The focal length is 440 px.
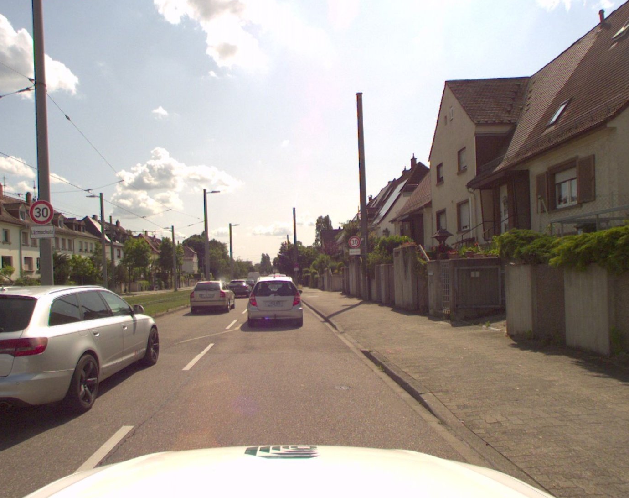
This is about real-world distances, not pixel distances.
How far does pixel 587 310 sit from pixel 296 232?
54.2m

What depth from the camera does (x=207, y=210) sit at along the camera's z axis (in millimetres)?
36136

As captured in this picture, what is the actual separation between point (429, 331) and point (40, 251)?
182 ft

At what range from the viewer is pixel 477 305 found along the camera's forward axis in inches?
503

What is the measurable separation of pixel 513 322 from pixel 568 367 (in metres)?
3.22

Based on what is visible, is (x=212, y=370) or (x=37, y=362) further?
(x=212, y=370)

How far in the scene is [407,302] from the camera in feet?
56.6

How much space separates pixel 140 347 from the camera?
7019 mm

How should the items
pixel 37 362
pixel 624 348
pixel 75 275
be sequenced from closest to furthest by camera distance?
pixel 37 362
pixel 624 348
pixel 75 275

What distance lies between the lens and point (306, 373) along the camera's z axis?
271 inches

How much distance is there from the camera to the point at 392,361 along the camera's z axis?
7.30 m

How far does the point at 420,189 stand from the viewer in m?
34.4

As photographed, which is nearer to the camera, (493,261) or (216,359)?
(216,359)

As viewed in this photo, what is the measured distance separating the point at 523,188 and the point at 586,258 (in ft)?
34.6

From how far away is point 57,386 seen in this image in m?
4.16

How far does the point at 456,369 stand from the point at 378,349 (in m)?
1.97

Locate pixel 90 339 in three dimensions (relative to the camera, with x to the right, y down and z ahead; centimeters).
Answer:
(-271, 108, 503)

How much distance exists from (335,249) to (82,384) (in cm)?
5905

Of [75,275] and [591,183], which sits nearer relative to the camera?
[591,183]

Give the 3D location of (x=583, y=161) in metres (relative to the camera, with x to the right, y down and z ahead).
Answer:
(7.94, -2.52, 14.23)

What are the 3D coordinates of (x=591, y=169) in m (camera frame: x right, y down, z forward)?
(8.03, -2.25, 13.94)

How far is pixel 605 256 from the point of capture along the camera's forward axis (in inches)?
268

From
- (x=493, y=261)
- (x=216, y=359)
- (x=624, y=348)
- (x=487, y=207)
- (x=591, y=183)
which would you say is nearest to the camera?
(x=624, y=348)
